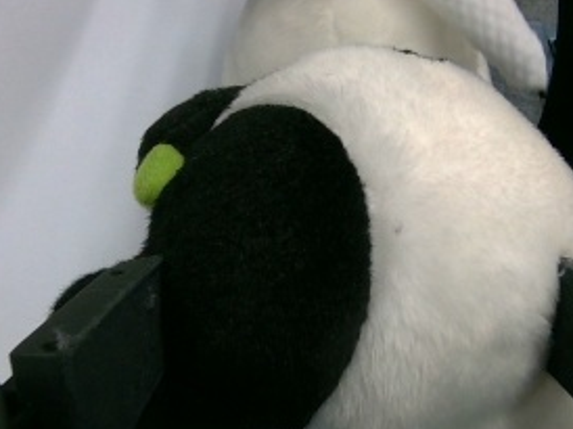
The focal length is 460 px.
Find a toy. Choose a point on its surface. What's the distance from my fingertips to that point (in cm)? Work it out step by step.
Where the fingertips would meet: at (352, 279), depth ≈ 11.4 cm
Toy: at (373, 212), depth ≈ 8.8 cm
Forward = object depth - fingertip depth = 8.8 - 11.4 = -2.6 cm
Right of the fingertips ≈ 0.2 cm
Down from the fingertips ≈ -1.5 cm
Distance = √(forward² + right² + down²) = √((-2.6)² + 0.2² + (-1.5)²) = 3.0 cm
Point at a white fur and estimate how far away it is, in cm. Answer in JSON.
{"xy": [444, 421], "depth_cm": 8.3}
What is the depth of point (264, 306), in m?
0.09
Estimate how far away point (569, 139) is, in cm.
43.9
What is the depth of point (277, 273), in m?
0.09
